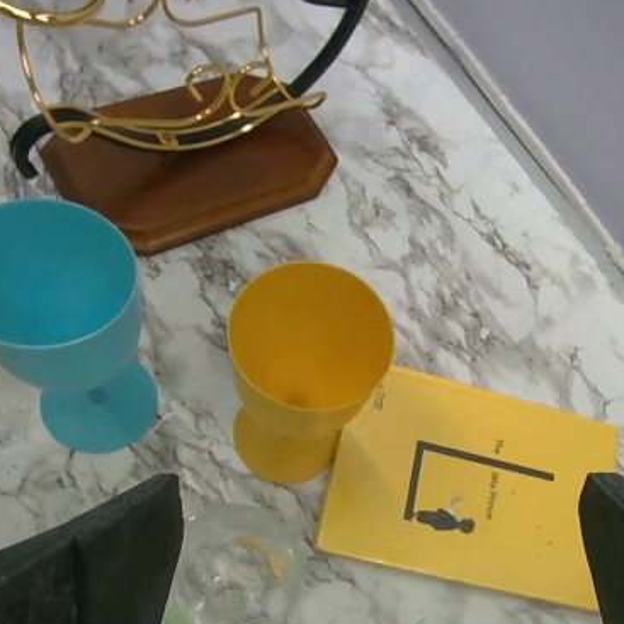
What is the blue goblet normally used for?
holding drinks
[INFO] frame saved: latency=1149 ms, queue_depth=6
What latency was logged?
The logged latency was 1149 ms.
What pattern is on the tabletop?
grey marble veining
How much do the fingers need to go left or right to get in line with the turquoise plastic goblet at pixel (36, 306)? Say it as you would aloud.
one hundred ninety-six millimetres to the left
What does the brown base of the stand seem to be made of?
It seems to be made of polished wood.
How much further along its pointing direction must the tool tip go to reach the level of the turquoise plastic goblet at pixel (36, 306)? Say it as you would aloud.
one hundred ninety-four millimetres
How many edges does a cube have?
twelve edges
